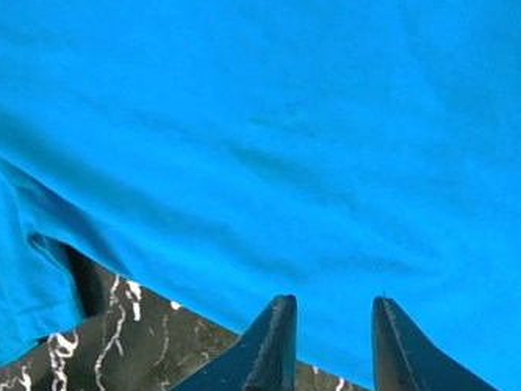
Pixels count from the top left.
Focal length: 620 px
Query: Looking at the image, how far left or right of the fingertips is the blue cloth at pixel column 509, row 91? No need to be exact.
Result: right 7 centimetres
